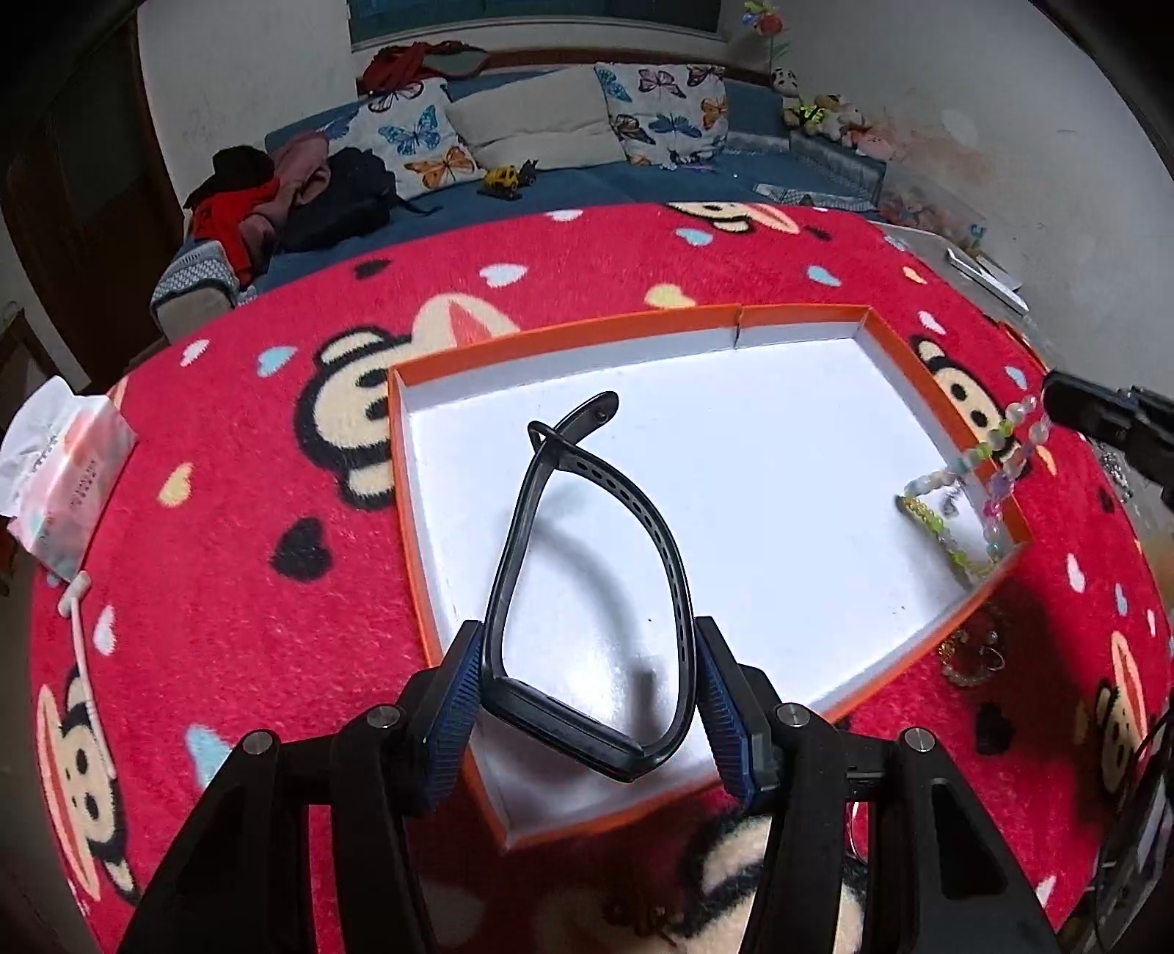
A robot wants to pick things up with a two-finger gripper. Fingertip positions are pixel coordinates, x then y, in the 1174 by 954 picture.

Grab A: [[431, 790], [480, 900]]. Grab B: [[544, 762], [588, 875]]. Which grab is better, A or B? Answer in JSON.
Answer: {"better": "B", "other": "misses"}

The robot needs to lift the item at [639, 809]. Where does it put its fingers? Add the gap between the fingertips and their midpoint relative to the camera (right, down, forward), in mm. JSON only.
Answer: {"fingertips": [[572, 866], [586, 768]], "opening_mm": 37, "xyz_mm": [-3, 101, 123]}

